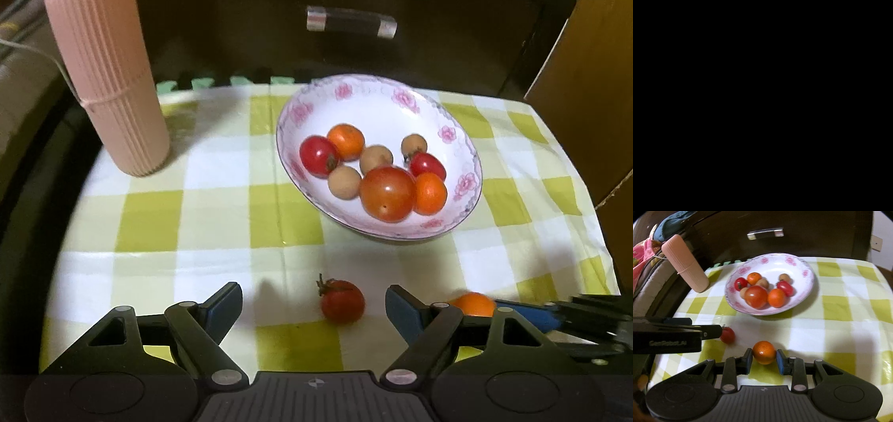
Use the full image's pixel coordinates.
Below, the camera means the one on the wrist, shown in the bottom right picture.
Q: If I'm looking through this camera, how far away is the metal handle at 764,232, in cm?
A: 23.7 centimeters
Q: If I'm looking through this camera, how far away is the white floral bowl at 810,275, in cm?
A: 20.6 centimeters
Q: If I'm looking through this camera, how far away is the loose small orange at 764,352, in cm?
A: 13.6 centimeters
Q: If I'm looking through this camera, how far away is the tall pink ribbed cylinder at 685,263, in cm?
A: 22.6 centimeters
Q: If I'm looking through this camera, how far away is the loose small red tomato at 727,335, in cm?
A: 20.3 centimeters
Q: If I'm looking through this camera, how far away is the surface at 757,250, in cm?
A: 30.6 centimeters
